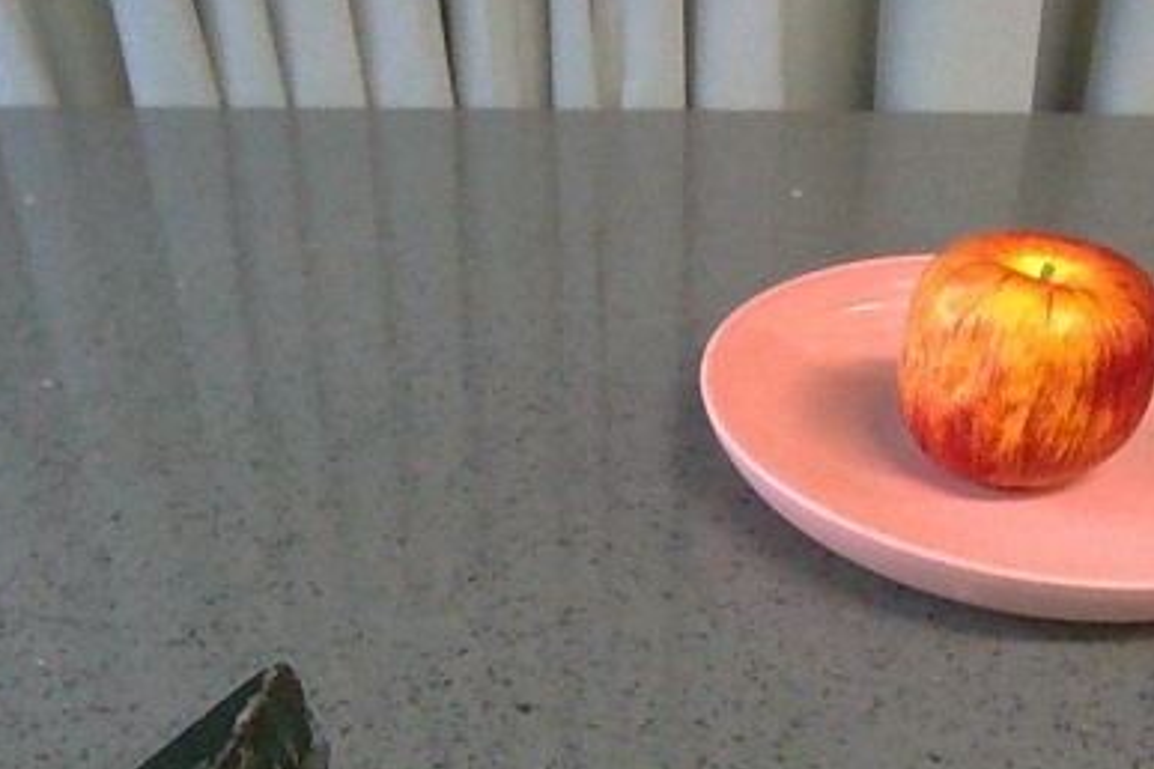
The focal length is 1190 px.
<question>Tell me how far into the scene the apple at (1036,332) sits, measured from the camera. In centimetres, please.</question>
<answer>30 centimetres</answer>
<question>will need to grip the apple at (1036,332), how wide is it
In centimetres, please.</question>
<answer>7 centimetres</answer>
